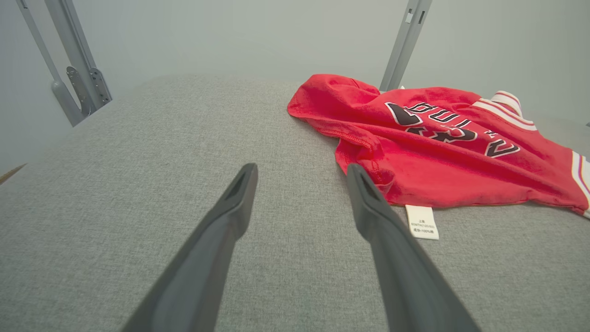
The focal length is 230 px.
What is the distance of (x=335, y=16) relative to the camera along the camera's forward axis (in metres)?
0.662

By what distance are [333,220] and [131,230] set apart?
17.1 cm

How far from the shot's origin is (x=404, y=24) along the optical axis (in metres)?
0.676

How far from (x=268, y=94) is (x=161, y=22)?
541 millimetres

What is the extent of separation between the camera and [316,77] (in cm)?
31.1

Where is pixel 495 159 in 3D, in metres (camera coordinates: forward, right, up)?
(0.253, 0.232, -0.003)

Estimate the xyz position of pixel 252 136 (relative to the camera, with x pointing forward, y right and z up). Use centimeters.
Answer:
(28.0, -5.4, 2.6)

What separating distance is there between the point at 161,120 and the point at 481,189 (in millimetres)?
393

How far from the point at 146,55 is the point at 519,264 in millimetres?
967

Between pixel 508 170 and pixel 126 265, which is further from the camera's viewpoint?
pixel 508 170

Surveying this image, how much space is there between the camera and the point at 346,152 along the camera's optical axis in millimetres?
262

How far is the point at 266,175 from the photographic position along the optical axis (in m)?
0.232

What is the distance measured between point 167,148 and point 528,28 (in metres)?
1.069

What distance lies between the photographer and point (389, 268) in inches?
2.53

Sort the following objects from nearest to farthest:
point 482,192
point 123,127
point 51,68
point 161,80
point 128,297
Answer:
point 128,297
point 482,192
point 123,127
point 161,80
point 51,68

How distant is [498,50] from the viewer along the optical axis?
2.367 feet

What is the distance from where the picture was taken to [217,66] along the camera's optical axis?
2.428 feet

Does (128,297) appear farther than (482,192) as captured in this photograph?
No

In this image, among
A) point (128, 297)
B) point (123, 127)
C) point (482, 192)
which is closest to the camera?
point (128, 297)

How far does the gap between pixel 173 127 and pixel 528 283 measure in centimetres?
40.0

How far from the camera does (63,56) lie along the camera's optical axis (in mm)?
641

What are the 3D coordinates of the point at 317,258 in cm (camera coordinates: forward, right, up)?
(17.8, 1.7, -8.1)

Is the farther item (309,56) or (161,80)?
(309,56)
